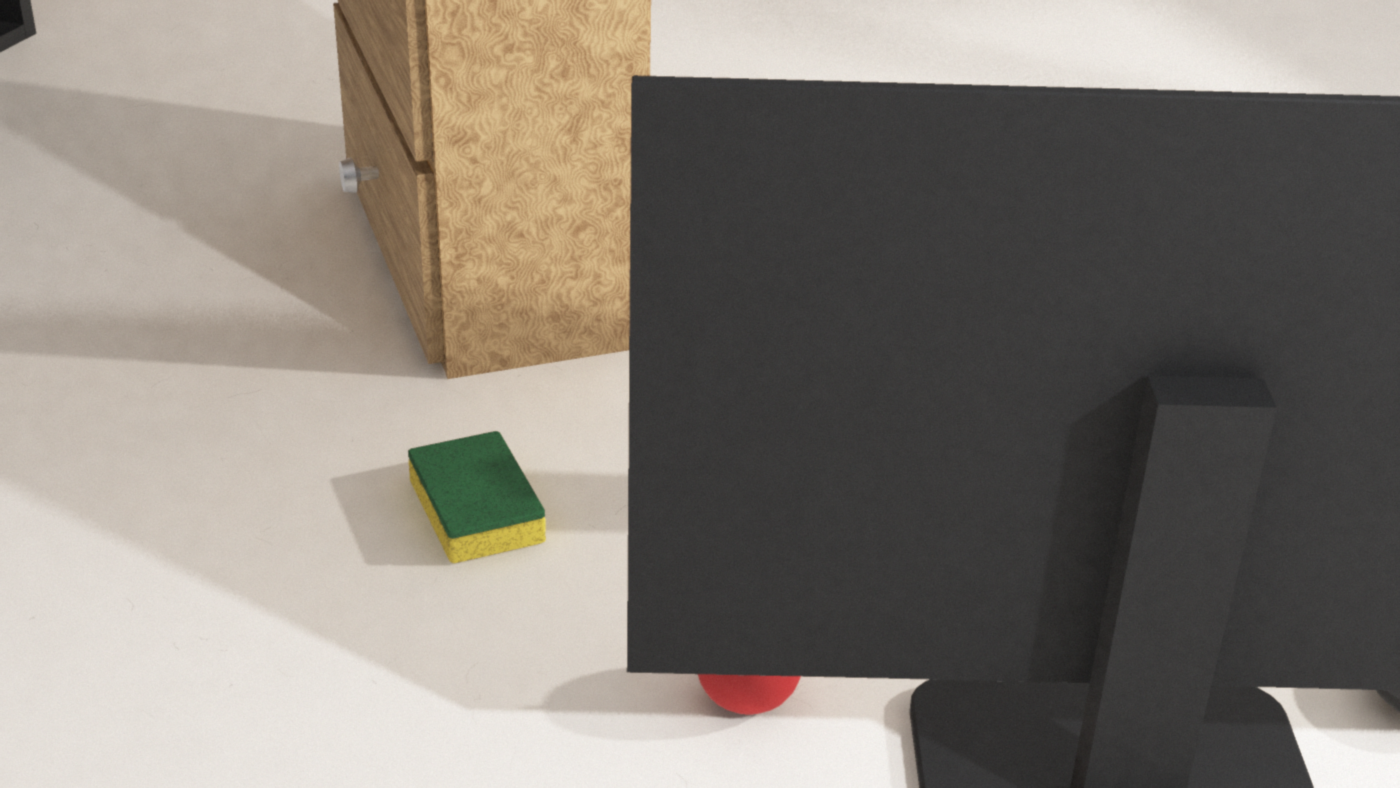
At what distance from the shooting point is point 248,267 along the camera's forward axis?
1.508 meters

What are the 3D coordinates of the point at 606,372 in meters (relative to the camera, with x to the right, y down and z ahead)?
(-0.070, -0.016, 1.392)

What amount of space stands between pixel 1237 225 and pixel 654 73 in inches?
42.47

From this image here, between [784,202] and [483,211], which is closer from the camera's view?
[784,202]

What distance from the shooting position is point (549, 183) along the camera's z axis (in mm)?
1319

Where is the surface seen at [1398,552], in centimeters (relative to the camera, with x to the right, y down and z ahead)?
(35.3, 8.0, 94.3)

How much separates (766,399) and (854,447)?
0.169 feet

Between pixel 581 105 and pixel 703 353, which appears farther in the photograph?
pixel 581 105

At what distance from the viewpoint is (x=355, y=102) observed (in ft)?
4.994

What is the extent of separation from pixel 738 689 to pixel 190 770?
308mm

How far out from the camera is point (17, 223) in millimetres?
1559

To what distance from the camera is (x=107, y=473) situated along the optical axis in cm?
126.8

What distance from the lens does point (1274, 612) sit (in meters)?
0.965

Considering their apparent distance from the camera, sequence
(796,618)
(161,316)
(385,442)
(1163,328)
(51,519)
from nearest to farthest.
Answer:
(1163,328) → (796,618) → (51,519) → (385,442) → (161,316)

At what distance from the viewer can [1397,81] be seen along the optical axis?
74.27 inches

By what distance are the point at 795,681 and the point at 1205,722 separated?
0.238m

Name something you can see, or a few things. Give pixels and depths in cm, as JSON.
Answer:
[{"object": "sponge", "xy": [476, 496], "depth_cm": 121.3}]

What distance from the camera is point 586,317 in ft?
4.559
